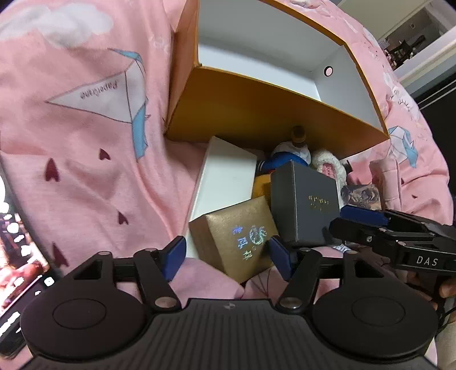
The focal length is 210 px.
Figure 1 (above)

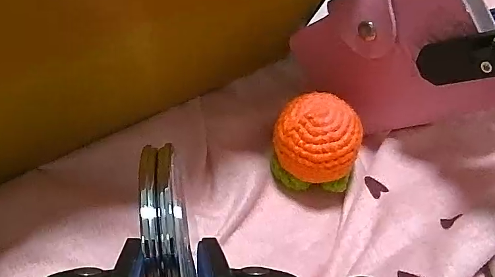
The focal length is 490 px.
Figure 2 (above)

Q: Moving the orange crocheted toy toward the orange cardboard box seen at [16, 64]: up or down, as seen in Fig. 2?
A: up
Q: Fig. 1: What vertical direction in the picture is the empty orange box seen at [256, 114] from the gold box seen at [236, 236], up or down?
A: up
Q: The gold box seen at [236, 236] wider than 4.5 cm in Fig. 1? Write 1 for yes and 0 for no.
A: 1
